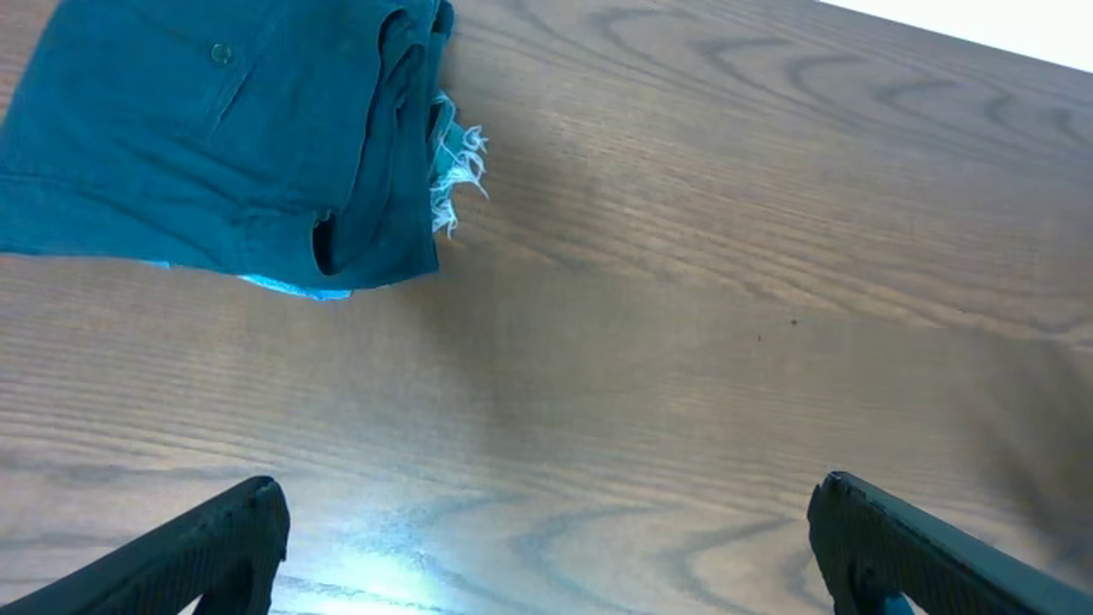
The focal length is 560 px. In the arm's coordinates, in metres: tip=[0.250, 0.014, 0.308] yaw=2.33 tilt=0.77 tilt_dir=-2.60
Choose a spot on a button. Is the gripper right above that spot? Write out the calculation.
Button: at (222, 52)
Spot straight below the gripper: (455, 481)
Offset right in the image: about -0.175 m
Offset up in the image: about 0.275 m
Image right, in the arm's axes = (cos(yaw), sin(yaw)) = (cos(2.33), sin(2.33)) = (-0.688, 0.725)
Image up, in the arm's axes = (-sin(yaw), cos(yaw)) = (-0.725, -0.688)
Move = offset right * image right + offset up * image up = -0.175 * (-0.688, 0.725) + 0.275 * (-0.725, -0.688) = (-0.079, -0.316) m
Goal = tip + move = (0.250, 0.014) + (-0.079, -0.316) = (0.171, -0.302) m
Distance to move = sqrt((-0.079)^2 + (-0.316)^2) = 0.326 m
Lined up (within 0.02 m)? 0.326 >= 0.02, so no
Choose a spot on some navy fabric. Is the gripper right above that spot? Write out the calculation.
Navy fabric: at (217, 147)
Spot straight below the gripper: (455, 481)
Offset right in the image: about -0.167 m
Offset up in the image: about 0.204 m
Image right, in the arm's axes = (cos(yaw), sin(yaw)) = (cos(2.33), sin(2.33)) = (-0.688, 0.725)
Image up, in the arm's axes = (-sin(yaw), cos(yaw)) = (-0.725, -0.688)
Move = offset right * image right + offset up * image up = -0.167 * (-0.688, 0.725) + 0.204 * (-0.725, -0.688) = (-0.033, -0.261) m
Goal = tip + move = (0.250, 0.014) + (-0.033, -0.261) = (0.217, -0.247) m
Distance to move = sqrt((-0.033)^2 + (-0.261)^2) = 0.263 m
Lined up (within 0.02 m)? 0.263 >= 0.02, so no
